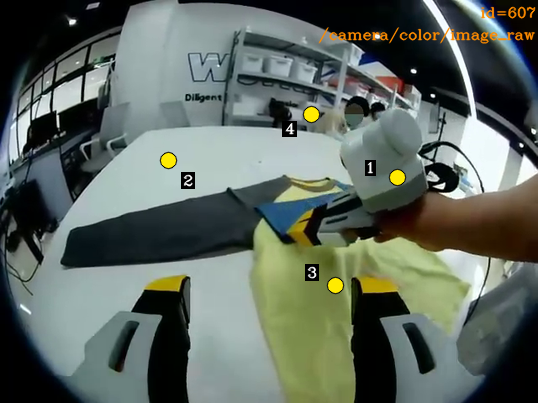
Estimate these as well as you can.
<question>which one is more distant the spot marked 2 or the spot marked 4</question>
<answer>spot marked 4</answer>
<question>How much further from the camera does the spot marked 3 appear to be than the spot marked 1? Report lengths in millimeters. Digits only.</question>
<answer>68</answer>
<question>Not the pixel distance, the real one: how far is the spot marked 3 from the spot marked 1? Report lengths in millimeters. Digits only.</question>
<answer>135</answer>
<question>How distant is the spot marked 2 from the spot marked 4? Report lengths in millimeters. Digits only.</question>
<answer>1847</answer>
